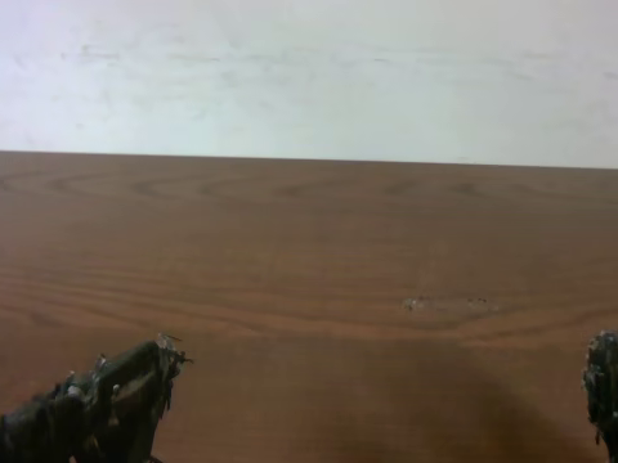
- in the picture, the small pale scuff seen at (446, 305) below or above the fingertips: above
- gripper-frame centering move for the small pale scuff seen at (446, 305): 6 cm to the right and 14 cm down
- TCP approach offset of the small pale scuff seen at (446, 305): 23 cm
